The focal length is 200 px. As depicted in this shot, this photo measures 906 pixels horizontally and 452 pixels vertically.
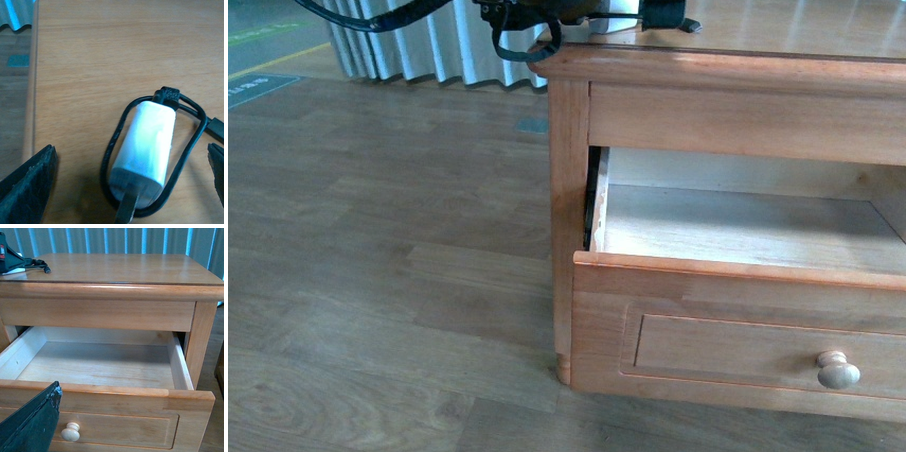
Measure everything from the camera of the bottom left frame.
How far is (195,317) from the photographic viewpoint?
0.35 meters

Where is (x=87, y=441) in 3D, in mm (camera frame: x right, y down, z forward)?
(-37, 154, 302)

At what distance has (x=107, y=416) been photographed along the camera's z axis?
0.27 metres

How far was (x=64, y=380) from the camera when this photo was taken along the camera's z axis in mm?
428

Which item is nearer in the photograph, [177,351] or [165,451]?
[165,451]

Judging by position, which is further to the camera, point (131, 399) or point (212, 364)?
point (212, 364)

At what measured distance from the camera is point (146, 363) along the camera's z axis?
464mm

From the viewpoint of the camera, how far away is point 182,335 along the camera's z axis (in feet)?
1.37

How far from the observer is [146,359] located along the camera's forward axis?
47.7cm

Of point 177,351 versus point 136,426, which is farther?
point 177,351

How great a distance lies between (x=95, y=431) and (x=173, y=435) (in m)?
0.11

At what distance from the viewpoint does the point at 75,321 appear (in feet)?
1.27

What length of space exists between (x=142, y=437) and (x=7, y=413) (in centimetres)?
19.7

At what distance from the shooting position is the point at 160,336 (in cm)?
50.6

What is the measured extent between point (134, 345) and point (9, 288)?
313mm

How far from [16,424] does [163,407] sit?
0.685ft

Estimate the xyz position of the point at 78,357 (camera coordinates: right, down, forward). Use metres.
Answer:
(-0.081, 0.043, 0.496)

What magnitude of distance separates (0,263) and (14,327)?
0.14 meters

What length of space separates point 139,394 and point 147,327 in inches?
6.40

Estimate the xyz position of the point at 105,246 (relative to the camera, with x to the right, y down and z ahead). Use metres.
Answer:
(-0.051, -0.720, 1.540)

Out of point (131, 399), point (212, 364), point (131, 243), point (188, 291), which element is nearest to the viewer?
point (131, 399)

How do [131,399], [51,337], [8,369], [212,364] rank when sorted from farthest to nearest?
1. [212,364]
2. [51,337]
3. [8,369]
4. [131,399]

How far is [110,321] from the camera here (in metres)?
0.37
